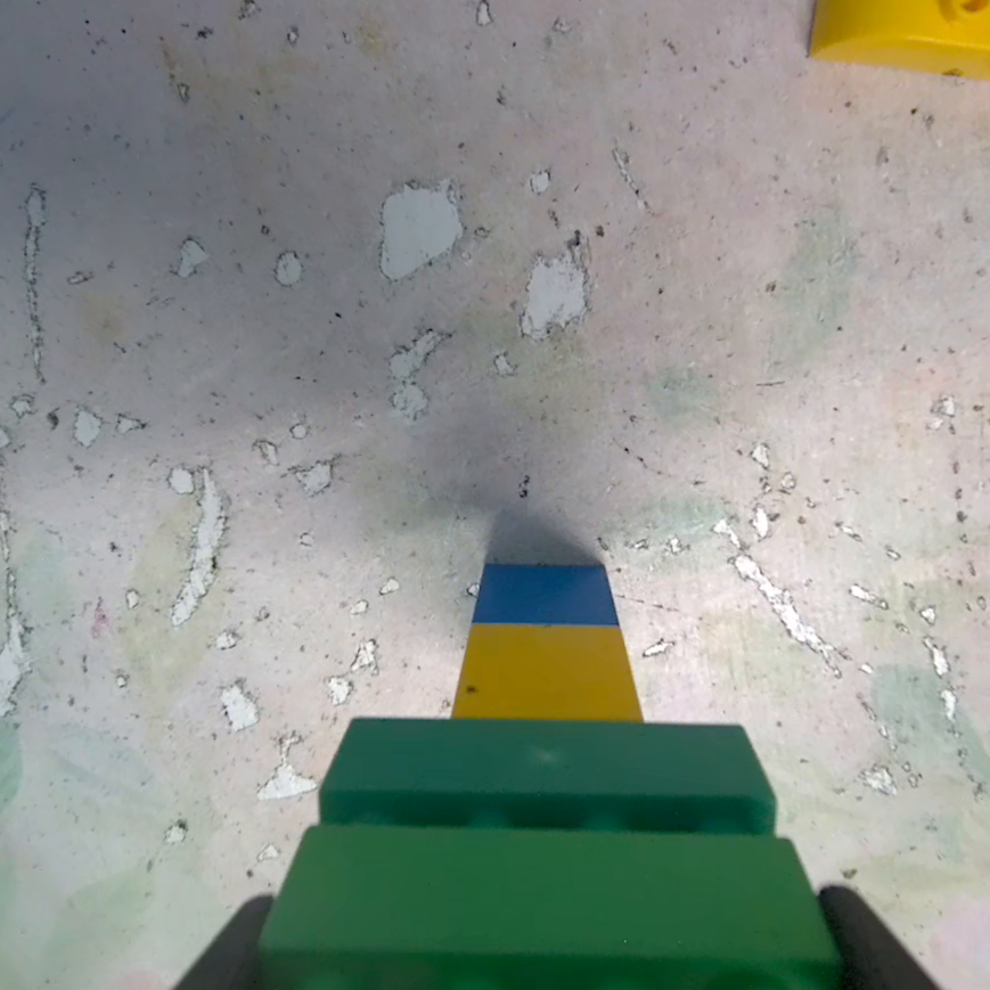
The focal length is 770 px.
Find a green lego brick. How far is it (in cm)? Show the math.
Pixel: (476, 963)
Edge pixels: (262, 964), (839, 964)
Size in pixels = 839 - 262 = 577 px
True size ≈ 5.7 cm
Distance = focal length × true size / size in pixels = 770 × 5.7 / 577 = 7.6 cm
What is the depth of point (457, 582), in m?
0.198
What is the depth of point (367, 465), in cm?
19.2
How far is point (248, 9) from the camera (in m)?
0.171
